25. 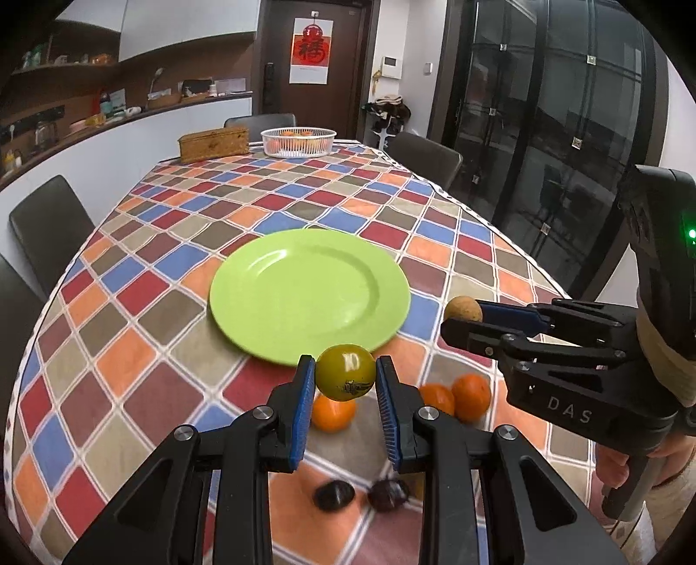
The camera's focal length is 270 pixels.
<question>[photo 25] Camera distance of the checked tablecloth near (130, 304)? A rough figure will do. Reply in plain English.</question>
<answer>Close to 26 cm.</answer>
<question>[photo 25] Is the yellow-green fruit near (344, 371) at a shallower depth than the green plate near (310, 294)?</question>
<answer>Yes</answer>
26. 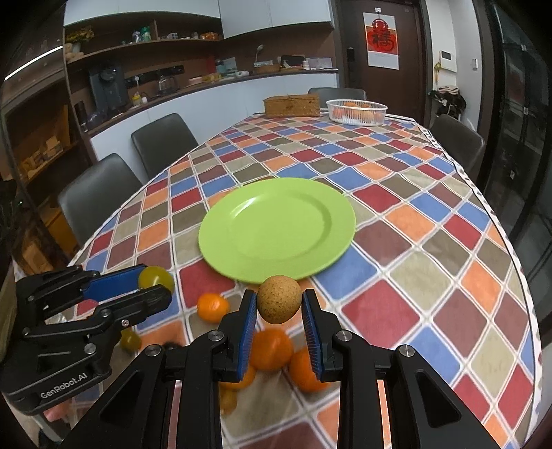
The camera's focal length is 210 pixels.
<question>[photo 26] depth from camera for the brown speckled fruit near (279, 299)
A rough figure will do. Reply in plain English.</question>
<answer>Around 11 cm.</answer>
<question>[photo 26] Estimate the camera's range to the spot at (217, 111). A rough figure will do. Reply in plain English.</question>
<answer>It's about 142 cm away.</answer>
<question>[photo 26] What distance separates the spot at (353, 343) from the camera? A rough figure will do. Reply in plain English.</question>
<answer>Somewhere near 7 cm.</answer>
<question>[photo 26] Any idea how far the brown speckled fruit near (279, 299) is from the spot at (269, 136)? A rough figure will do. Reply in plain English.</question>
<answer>Around 66 cm.</answer>
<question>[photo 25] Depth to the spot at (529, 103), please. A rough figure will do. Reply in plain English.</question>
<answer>Maybe 89 cm.</answer>
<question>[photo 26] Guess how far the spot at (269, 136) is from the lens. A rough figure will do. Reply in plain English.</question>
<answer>It's about 65 cm away.</answer>
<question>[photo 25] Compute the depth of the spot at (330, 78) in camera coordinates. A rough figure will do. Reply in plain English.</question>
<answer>178 cm, roughly.</answer>
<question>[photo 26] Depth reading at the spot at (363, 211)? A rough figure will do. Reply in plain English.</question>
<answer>I'd say 31 cm.</answer>
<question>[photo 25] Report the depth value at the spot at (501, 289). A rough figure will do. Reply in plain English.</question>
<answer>It's roughly 35 cm from the lens.</answer>
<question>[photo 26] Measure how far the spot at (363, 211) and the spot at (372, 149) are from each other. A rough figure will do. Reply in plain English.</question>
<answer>Approximately 30 cm.</answer>
